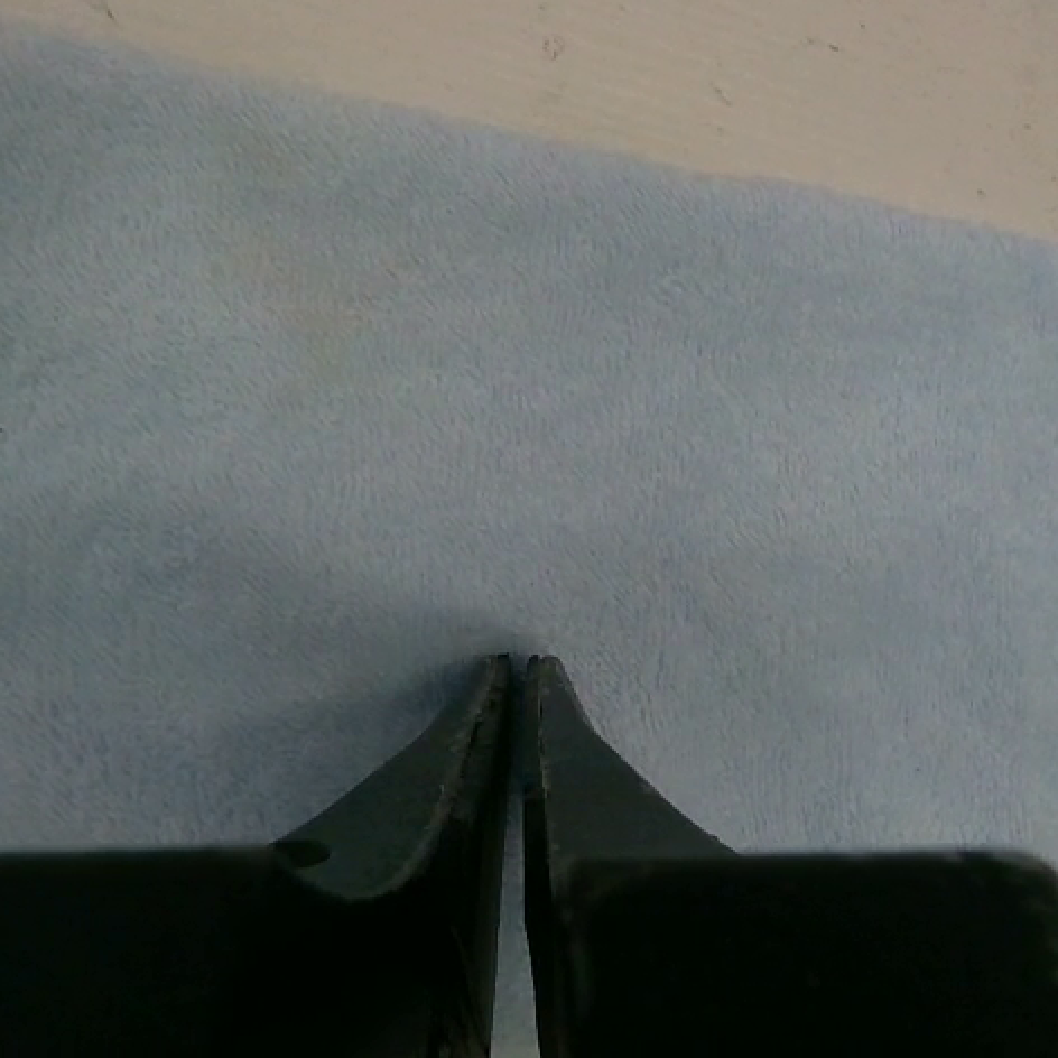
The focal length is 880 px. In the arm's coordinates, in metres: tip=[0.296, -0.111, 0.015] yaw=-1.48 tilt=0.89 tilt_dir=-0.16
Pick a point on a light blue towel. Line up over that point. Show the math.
Light blue towel: at (265, 406)
Spot straight below the gripper: (517, 668)
Error right in the image ≈ -0.041 m
Error up in the image ≈ 0.044 m
Image right, in the arm's axes = (cos(yaw), sin(yaw)) = (cos(-1.48), sin(-1.48)) = (0.091, -0.996)
Image up, in the arm's axes = (-sin(yaw), cos(yaw)) = (0.996, 0.091)
Move = error right × image right + error up × image up = -0.041 × (0.091, -0.996) + 0.044 × (0.996, 0.091) = (0.040, 0.045) m
Goal = tip + move = (0.296, -0.111) + (0.040, 0.045) = (0.336, -0.066) m
Length of the move = √(0.040² + 0.045²) = 0.060 m
Lined up before moving (within 0.02 m)? 0.060 ≥ 0.02, so no
